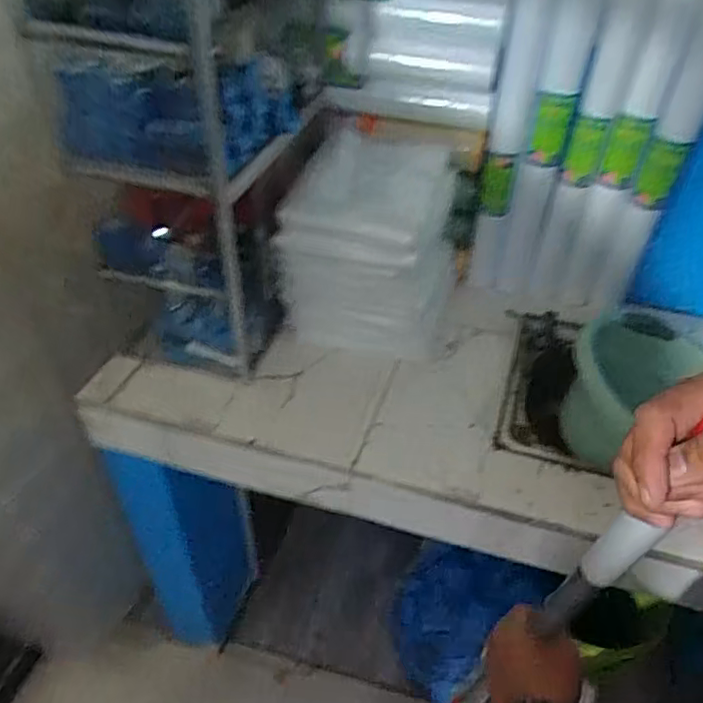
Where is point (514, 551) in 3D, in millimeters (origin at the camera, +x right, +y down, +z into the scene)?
(227, 280, 802)

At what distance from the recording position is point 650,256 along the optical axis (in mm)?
1028

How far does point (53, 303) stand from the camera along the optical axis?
90.0cm

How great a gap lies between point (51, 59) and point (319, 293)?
422mm

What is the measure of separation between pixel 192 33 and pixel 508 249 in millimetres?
592

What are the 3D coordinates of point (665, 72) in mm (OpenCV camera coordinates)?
(432, -373, 888)

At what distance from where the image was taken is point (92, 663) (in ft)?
4.123

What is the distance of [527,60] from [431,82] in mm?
137

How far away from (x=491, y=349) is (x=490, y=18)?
1.503 ft

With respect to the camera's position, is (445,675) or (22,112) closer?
(22,112)

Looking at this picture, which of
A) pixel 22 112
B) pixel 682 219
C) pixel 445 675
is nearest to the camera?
pixel 22 112

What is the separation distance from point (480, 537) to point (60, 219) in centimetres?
70.2

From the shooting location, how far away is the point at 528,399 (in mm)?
974

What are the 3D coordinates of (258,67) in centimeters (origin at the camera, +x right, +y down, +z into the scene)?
(-11.1, -33.4, 79.5)

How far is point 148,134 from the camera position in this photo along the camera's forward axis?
29.56 inches

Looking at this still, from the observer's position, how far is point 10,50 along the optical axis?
2.378ft

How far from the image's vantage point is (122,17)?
70.3cm

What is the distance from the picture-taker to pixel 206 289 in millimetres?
878

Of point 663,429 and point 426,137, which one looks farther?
point 426,137

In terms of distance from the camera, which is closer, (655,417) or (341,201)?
(655,417)

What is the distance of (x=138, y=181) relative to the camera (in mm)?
787

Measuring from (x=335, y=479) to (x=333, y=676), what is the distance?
0.734 meters

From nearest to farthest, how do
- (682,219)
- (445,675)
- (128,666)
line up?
(682,219) < (445,675) < (128,666)
